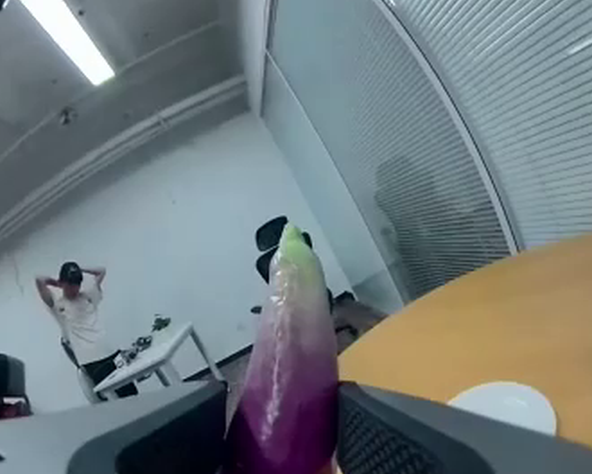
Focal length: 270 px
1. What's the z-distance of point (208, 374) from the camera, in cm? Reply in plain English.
It's roughly 285 centimetres from the lens.
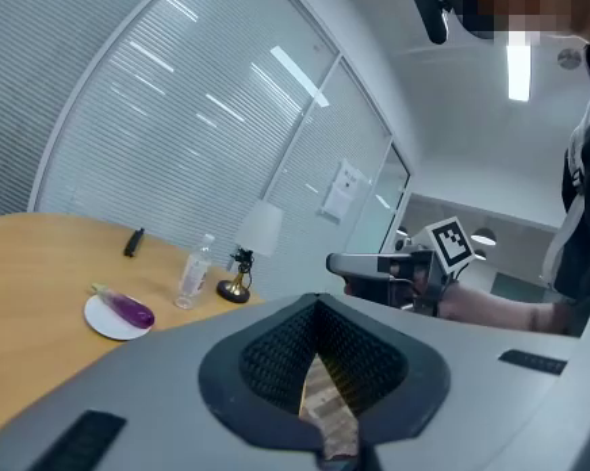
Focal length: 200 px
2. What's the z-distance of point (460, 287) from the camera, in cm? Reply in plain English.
It's roughly 23 centimetres from the lens.
